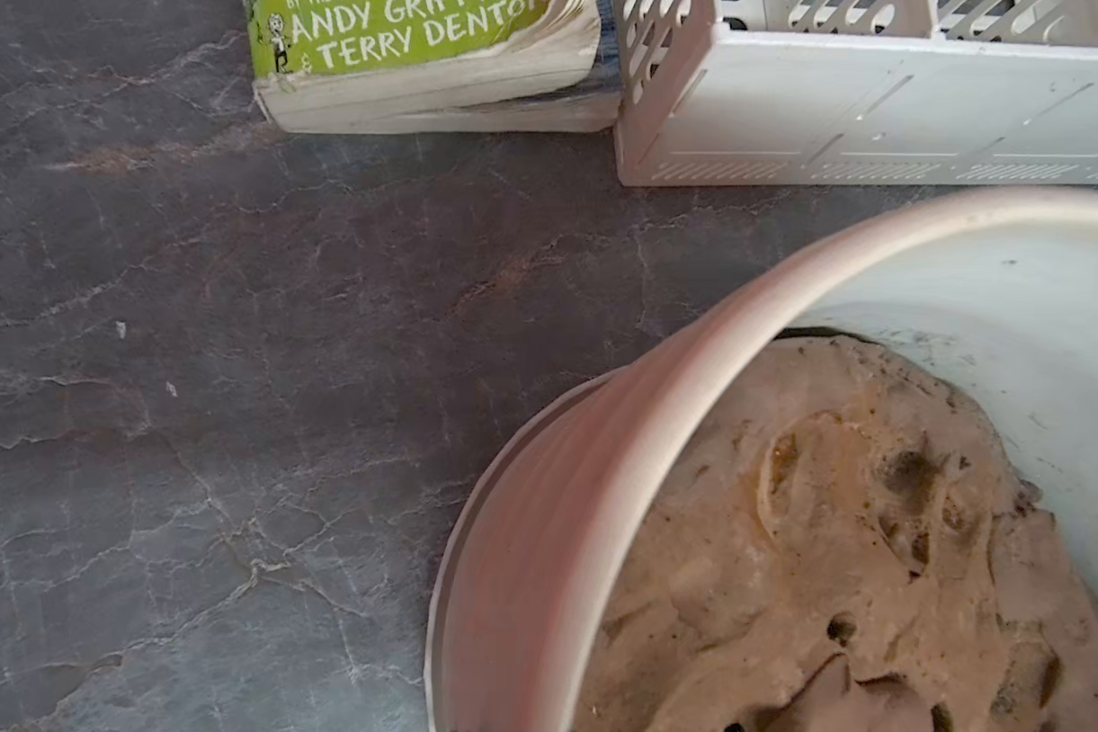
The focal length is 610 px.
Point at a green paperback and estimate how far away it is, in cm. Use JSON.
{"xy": [421, 25], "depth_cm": 22.6}
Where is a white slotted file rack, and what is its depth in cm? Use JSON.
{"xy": [960, 109], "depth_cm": 24.3}
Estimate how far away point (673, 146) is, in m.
0.248
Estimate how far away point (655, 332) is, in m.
0.273
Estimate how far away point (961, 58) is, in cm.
21.1
